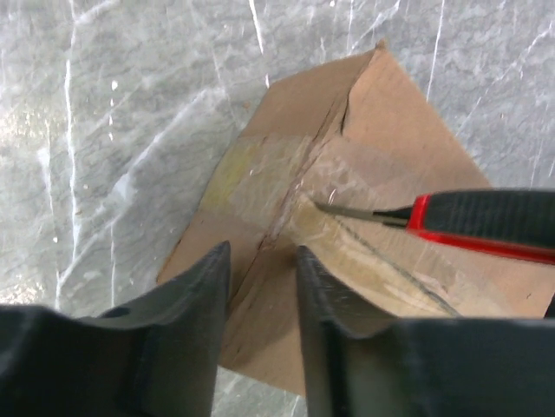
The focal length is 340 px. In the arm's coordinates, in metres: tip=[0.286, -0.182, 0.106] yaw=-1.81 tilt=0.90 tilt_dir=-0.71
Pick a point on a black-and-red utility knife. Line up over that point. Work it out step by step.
Black-and-red utility knife: pixel (509, 223)
Going straight down, the gripper lands at: (262, 251)
Offset right in the picture ~ 0.032 m
Offset up in the picture ~ 0.021 m
Picture right, in the arm's axes = (cos(yaw), sin(yaw)) = (cos(-1.81), sin(-1.81)) = (-0.237, -0.972)
Picture up, in the arm's axes = (-sin(yaw), cos(yaw)) = (0.972, -0.237)
Move = offset right * picture right + offset up * picture up = 0.032 * (-0.237, -0.972) + 0.021 * (0.972, -0.237) = (0.013, -0.036) m
Goal = tip + move = (0.286, -0.182) + (0.013, -0.036) = (0.299, -0.218) m
Length of the move = sqrt(0.013**2 + (-0.036)**2) = 0.038 m
Lined up to begin with (within 0.02 m)? 0.038 >= 0.02, so no
